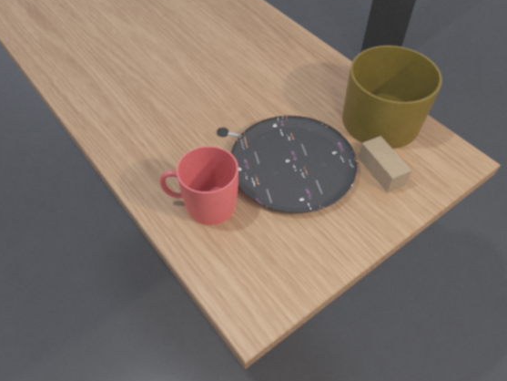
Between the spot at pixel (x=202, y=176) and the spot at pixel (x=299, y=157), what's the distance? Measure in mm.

191 mm

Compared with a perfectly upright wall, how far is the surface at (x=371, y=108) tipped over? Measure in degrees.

1 deg

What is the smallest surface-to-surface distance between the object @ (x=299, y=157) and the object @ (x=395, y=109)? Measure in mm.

26 mm

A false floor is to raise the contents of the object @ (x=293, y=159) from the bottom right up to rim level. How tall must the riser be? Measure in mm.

15 mm

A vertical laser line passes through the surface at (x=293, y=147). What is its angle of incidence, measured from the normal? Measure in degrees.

0 deg

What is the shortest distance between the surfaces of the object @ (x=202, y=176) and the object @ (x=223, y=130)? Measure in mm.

121 mm

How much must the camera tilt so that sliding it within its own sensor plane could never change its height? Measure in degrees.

38 deg

